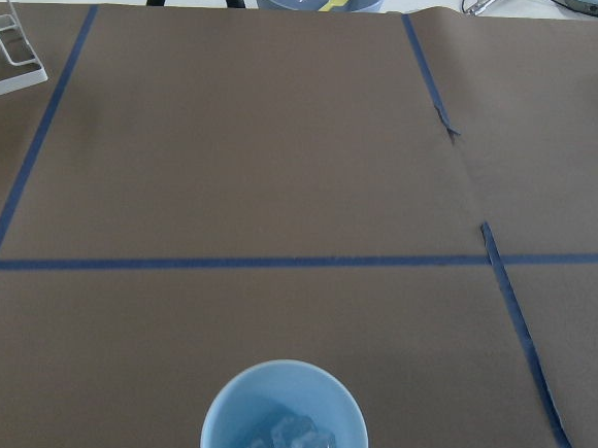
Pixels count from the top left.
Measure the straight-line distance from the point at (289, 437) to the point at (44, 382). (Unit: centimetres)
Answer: Close to 16.7 cm.
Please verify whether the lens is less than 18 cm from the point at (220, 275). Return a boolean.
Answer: false
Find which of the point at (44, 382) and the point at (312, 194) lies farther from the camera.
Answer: The point at (312, 194) is farther.
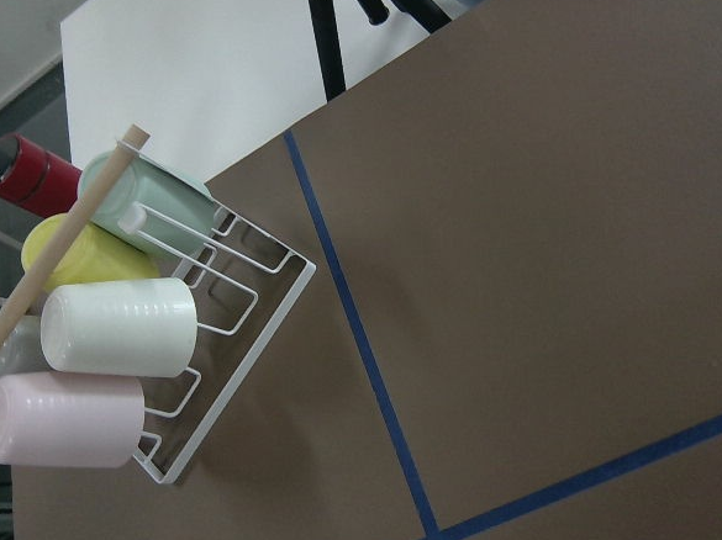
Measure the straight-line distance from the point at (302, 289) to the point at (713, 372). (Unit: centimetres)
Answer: Close to 30.8 cm.
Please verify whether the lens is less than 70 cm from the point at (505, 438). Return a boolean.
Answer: true
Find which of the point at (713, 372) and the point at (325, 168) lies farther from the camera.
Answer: The point at (325, 168) is farther.
